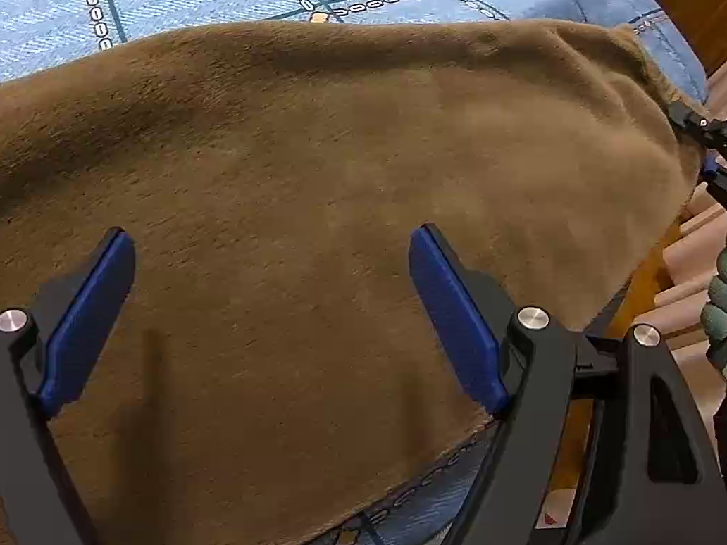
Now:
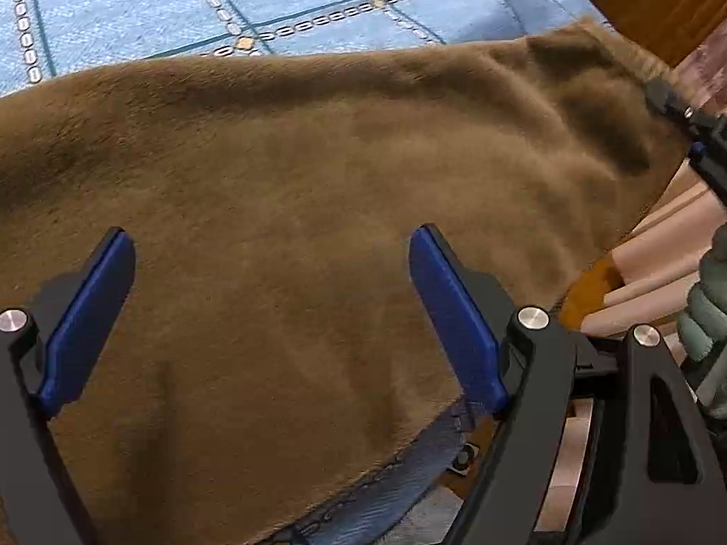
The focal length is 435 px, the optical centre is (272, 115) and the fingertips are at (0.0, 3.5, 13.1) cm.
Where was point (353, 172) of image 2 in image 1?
[435, 139]
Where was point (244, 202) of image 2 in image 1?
[331, 165]
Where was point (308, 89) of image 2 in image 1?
[389, 56]
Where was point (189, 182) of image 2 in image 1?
[276, 144]
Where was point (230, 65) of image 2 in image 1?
[313, 30]
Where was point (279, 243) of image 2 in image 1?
[362, 209]
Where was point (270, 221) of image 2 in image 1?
[354, 185]
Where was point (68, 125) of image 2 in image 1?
[150, 85]
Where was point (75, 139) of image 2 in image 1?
[158, 98]
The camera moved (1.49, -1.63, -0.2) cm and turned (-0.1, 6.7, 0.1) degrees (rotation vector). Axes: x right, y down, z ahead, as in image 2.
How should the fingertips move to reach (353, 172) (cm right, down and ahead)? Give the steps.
Match in image 1: (435, 139)
Lens distortion: small
With the camera's turn undone = (435, 139) rotated by (0.1, -6.7, -0.1) degrees = (379, 137)
Shift in y = 137 − 172 = -35 px
Pixels from centre = 137 − 115 = 22 px
Depth = (focal length × move down − pixels from centre × move ahead) / shift = (435 × (-1.63) − 22 × (-0.2)) / (-35) = (-709.05 − (-4.4)) / (-35) = -704.65 / (-35) = 20.1 cm
Right of the camera = (x − centre x) × depth / focal length = (353 − 272) × 20.1 / 435 = 3.7 cm
Down from the camera = (y − centre y) × depth / focal length = (172 − 115) × 20.1 / 435 = 2.6 cm
From the fingertips = (right, down, depth) − fingertips = (3.7, 2.6, 20.1) − (0.0, 3.5, 13.1) = (3.7, -0.9, 7.0) cm
Between the fingers? no
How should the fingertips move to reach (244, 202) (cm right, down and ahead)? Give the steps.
Match in image 1: (331, 165)
Lens distortion: small
With the camera's turn undone = (331, 165) rotated by (0.1, -6.7, -0.1) degrees = (280, 164)
Shift in y = 164 − 202 = -38 px
Pixels from centre = 164 − 115 = 49 px
Depth = (focal length × move down − pixels from centre × move ahead) / shift = (435 × (-1.63) − 49 × (-0.2)) / (-38) = (-709.05 − (-9.8)) / (-38) = -699.25 / (-38) = 18.4 cm
Right of the camera = (x − centre x) × depth / focal length = (244 − 272) × 18.4 / 435 = -1.2 cm
Down from the camera = (y − centre y) × depth / focal length = (202 − 115) × 18.4 / 435 = 3.7 cm
From the fingertips = (right, down, depth) − fingertips = (-1.2, 3.7, 18.4) − (0.0, 3.5, 13.1) = (-1.2, 0.2, 5.3) cm
Between the fingers? no
